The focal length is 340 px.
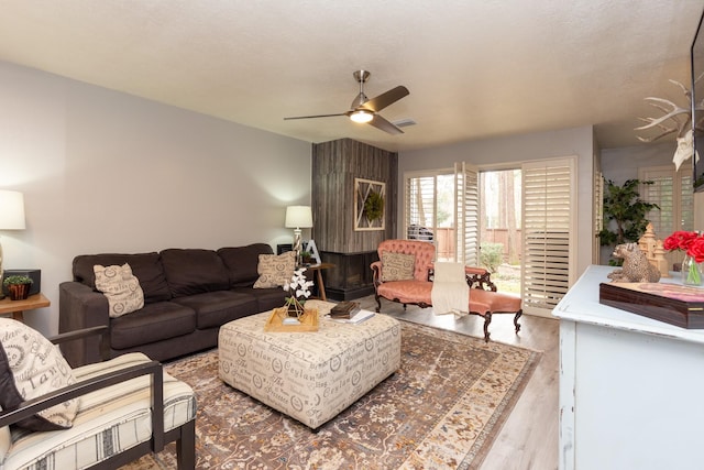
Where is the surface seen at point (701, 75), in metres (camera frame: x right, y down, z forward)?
(1.77, -0.81, 1.73)

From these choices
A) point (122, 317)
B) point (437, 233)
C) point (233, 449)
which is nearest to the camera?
point (233, 449)

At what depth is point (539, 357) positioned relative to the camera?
128 inches

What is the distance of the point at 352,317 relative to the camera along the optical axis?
276 centimetres

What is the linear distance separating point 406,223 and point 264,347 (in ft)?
14.4

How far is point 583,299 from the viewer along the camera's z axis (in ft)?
4.29

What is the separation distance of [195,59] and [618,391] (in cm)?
332

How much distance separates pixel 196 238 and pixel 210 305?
1.24 metres

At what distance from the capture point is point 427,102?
12.1 ft

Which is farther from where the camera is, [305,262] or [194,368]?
[305,262]

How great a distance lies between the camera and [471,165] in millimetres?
5105

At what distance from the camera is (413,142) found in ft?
18.3

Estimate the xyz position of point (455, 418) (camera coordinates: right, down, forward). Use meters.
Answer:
(0.68, 1.21, 2.23)

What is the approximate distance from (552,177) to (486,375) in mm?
3152

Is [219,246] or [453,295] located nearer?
[453,295]

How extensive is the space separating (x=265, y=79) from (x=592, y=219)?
4324 millimetres

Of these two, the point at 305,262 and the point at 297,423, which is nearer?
the point at 297,423

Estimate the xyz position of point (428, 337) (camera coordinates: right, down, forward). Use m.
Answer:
(0.84, 1.12, 3.72)

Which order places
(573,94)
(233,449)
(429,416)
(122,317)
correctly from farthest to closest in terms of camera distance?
(573,94), (122,317), (429,416), (233,449)

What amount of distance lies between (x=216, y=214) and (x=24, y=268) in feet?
6.16

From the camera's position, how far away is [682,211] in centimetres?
541

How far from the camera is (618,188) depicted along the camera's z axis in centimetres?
548

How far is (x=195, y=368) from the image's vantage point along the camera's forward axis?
9.60 ft
